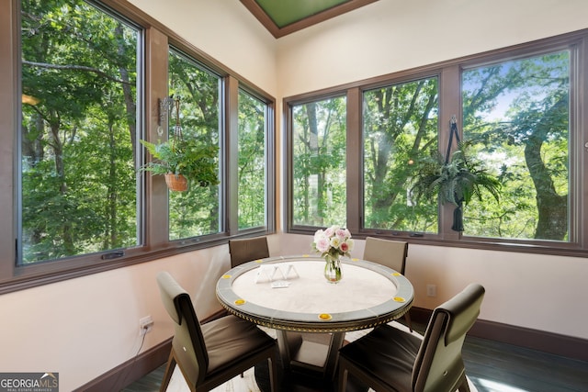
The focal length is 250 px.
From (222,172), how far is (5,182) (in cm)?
174

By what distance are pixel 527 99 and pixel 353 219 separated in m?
2.12

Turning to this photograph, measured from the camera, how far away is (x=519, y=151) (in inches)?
95.6

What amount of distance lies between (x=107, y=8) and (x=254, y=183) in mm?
2170

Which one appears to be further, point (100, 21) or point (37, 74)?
point (100, 21)

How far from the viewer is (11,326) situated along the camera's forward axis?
1.33m

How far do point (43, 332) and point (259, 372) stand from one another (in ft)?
4.68

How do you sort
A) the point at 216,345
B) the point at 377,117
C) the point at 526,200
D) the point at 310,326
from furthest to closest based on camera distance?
the point at 377,117 → the point at 526,200 → the point at 216,345 → the point at 310,326

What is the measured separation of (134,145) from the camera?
6.65 feet

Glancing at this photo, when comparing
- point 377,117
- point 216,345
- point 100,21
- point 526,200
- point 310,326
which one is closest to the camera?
point 310,326

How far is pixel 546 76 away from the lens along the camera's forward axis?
235 cm

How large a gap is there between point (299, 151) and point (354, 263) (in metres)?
1.97

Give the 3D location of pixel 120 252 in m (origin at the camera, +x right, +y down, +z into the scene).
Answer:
(-1.31, 0.42, 1.86)

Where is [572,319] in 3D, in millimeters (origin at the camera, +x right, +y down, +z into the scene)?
(2432, 1074, 2146)

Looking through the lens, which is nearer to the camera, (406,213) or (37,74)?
(37,74)

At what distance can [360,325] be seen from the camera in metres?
1.28

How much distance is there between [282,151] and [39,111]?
104 inches

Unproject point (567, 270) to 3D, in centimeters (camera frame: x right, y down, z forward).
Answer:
(241, 66, 217)

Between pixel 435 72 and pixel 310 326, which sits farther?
pixel 435 72

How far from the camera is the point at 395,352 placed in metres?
1.42

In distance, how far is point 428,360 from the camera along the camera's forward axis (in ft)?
3.53

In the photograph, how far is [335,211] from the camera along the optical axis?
11.2 ft

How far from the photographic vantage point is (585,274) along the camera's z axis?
212 cm
